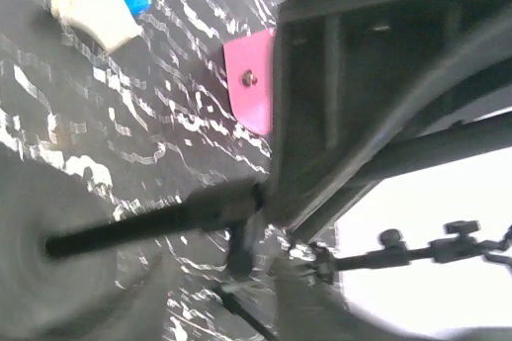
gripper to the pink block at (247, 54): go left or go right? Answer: right
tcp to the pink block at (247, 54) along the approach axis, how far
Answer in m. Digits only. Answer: 0.372
